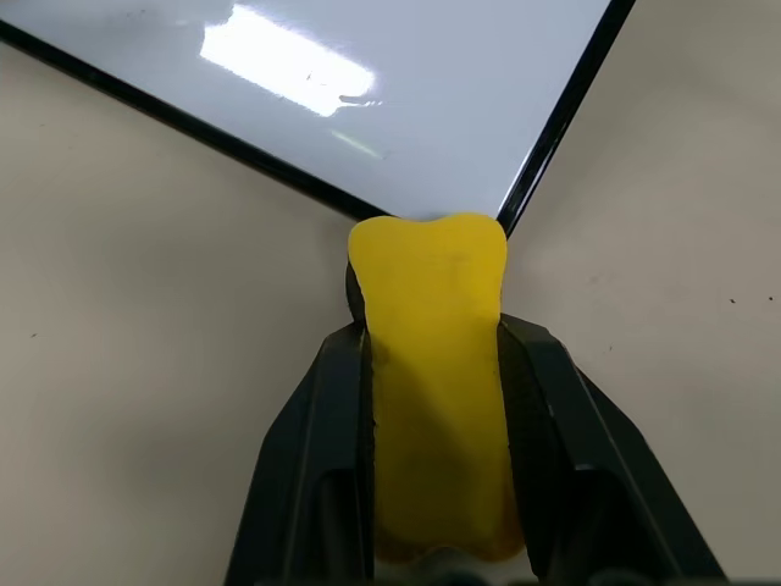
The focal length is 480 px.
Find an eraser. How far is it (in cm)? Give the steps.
Location: (433, 365)
Opposite edges: (426, 221), (444, 546)
Apparent size = √((444 - 426)² + (546 - 221)²) = 325 px
Real size ≈ 6.0 cm
Distance from the camera = focal length × real size / apparent size = 480 × 6.0 / 325 = 8.9 cm
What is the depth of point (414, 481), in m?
0.083
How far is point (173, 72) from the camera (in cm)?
10.7
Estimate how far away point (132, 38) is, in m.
0.107
